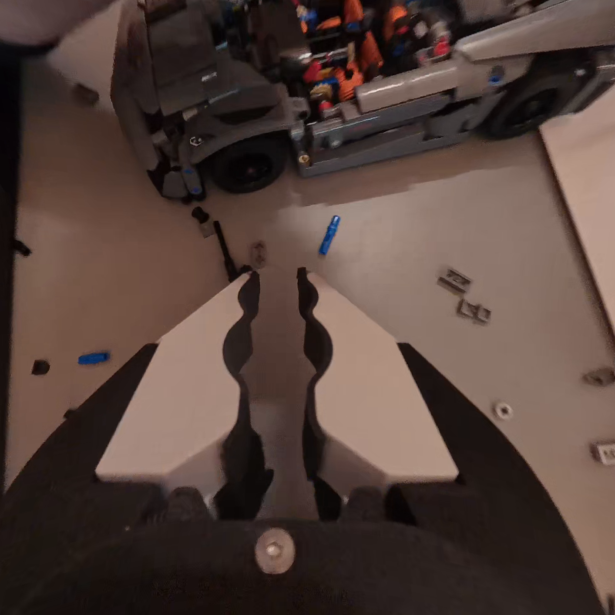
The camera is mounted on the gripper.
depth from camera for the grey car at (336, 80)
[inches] 7.6 inches from the camera.
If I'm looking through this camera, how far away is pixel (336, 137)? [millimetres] Around 186 millimetres.
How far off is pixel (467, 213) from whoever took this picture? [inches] I'd estimate 8.4 inches.
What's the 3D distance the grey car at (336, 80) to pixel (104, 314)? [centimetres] I'd say 18.4 centimetres.
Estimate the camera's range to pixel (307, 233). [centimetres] Roughly 20.8 centimetres.
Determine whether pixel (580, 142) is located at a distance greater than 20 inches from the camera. no
